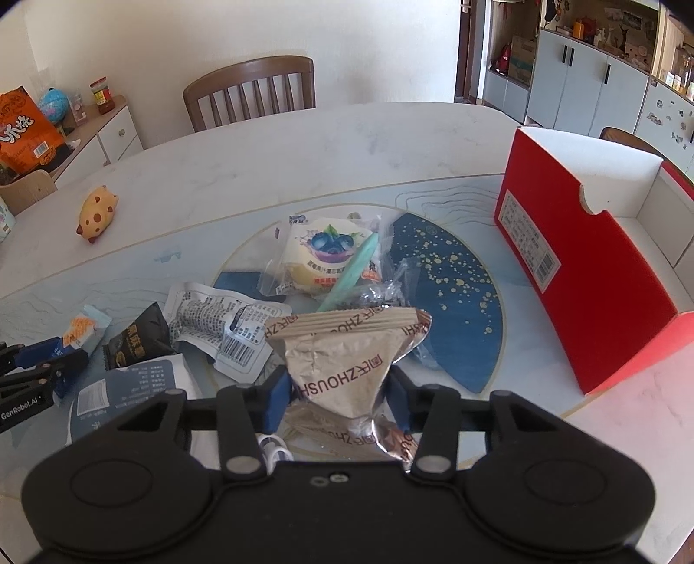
How distant is the silver foil pkt at pixel [347, 368] from pixel [357, 149]? In m, please. Roughly is fine. Leave out the unit.
0.36

Compare the depth of the silver foil pkt at pixel [347, 368] and pixel [340, 80]; which is closer to the camera?
silver foil pkt at pixel [347, 368]

Distance from camera: which is greater, pixel [357, 149] or pixel [240, 497]?
pixel [357, 149]

Give me the depth of pixel [578, 441]. In m, please. Roughly is fine. Leave out the unit.
0.05

In this image, which is closer: pixel [342, 118] or pixel [156, 309]?
pixel [156, 309]

Could you work out the distance between pixel [240, 497] and pixel [342, 118]? In m, please. Roughly is fine. Leave out the unit.
0.55

